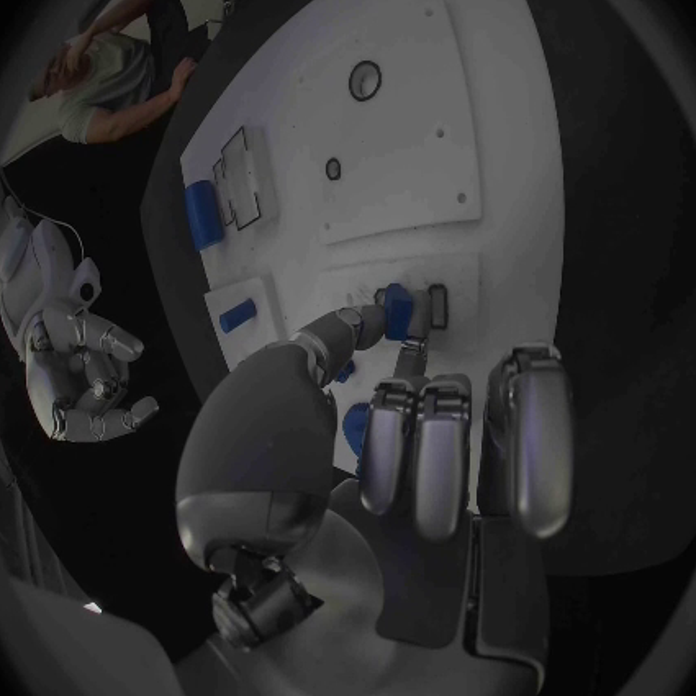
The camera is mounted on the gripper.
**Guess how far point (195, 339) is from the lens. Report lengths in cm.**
40.7 cm

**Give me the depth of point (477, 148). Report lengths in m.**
0.090 m

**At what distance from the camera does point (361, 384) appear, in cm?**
20.3 cm

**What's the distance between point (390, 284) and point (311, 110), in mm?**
116 mm

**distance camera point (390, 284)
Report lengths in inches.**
5.5 in

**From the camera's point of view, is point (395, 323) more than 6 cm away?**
yep

